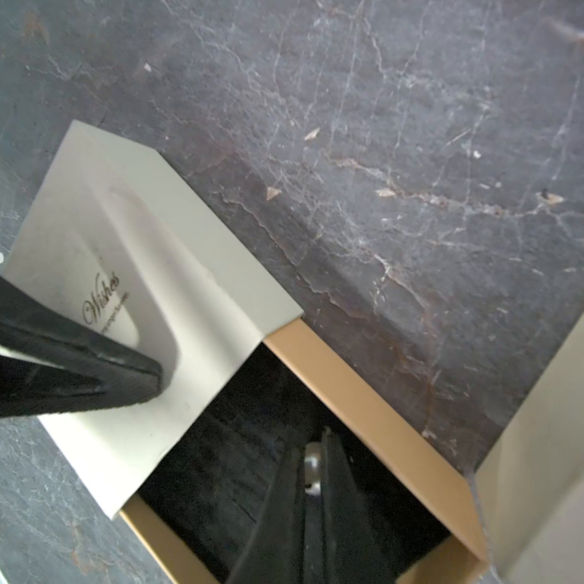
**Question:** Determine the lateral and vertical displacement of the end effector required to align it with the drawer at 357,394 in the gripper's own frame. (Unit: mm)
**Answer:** Right by 15 mm, up by 11 mm

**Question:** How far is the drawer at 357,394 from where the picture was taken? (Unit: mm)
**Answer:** Approximately 105 mm

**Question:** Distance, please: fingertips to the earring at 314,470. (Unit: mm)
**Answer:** Approximately 9 mm

